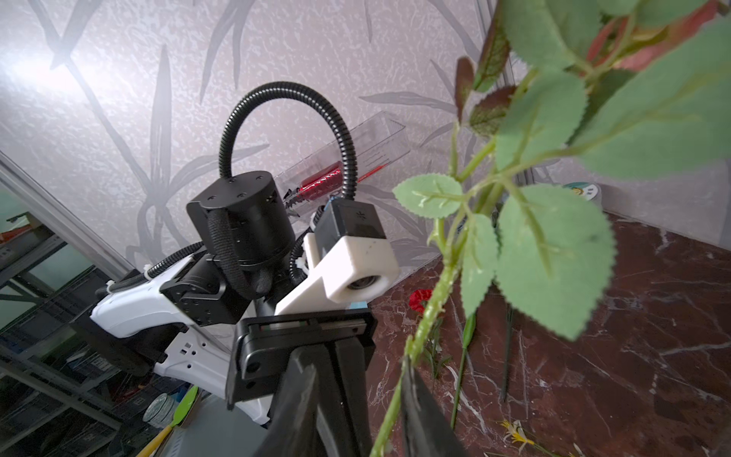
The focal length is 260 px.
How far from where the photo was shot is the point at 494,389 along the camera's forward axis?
43.2cm

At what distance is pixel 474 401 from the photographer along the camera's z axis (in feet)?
1.420

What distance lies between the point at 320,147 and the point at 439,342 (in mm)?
494

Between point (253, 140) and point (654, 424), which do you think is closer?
point (654, 424)

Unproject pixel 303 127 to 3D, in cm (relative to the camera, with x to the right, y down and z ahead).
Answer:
(-12.6, -22.6, 60.2)

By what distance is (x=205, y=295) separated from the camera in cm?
23.0

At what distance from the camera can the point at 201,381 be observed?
15.51 inches

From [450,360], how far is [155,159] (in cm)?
73.8

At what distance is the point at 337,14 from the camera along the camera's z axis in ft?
1.780

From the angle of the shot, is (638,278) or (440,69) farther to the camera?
(440,69)

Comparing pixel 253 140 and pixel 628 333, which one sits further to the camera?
pixel 253 140

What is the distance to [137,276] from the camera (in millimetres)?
304

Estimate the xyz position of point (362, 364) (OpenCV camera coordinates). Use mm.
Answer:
(3, 78, 161)

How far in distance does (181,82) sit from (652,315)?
92.5 centimetres

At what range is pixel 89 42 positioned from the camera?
1.553ft

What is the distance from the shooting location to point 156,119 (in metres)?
0.539

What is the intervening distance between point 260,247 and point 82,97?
1.991 ft

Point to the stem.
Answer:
(429, 312)
